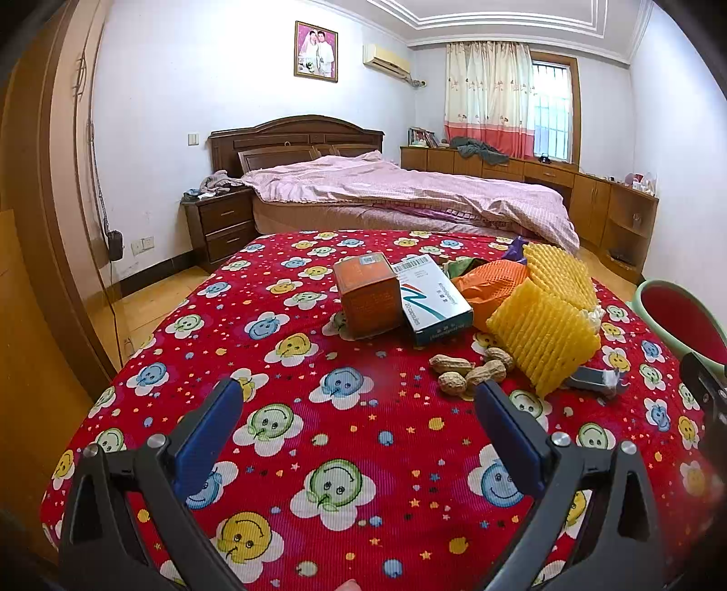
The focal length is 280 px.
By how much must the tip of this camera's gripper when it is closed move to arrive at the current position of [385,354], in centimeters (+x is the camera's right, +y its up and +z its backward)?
(1.9, -0.6, -7.3)

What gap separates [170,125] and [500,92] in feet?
11.608

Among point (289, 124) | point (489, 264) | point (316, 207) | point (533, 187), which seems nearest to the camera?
point (489, 264)

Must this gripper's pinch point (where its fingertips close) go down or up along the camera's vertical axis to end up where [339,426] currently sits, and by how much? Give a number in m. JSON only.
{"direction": "down", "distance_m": 0.037}

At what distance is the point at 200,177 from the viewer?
1658 mm

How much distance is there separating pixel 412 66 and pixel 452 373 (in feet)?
14.634

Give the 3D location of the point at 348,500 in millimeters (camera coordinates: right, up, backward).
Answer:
(-6, -96, -108)

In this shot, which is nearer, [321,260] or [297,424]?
[297,424]

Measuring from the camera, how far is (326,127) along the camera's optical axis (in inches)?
91.38

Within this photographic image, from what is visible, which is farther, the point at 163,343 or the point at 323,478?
the point at 163,343

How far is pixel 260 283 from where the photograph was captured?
311 millimetres

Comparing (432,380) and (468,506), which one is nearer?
(468,506)

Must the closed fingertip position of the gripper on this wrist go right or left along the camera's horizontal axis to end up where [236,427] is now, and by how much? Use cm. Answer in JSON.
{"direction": "left", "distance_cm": 7.4}

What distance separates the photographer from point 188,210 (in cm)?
156.7

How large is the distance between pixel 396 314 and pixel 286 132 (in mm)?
2429

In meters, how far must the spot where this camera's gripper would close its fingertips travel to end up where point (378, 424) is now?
0.042

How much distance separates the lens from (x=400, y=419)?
0.150 m

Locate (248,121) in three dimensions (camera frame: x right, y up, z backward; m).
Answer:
(-0.896, 1.433, -1.769)

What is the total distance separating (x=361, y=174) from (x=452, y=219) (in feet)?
4.328

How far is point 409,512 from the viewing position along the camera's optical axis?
102 millimetres

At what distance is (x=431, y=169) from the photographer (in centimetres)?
327.0

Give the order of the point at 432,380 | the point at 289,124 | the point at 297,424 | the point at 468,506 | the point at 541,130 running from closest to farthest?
the point at 468,506 < the point at 297,424 < the point at 432,380 < the point at 289,124 < the point at 541,130

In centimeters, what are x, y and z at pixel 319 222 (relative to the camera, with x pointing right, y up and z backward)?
(-21.0, 40.4, -139.7)

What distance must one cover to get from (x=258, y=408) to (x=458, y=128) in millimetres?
3952

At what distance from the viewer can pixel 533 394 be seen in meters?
0.155

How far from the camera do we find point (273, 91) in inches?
70.87

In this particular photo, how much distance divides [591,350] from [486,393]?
104 mm
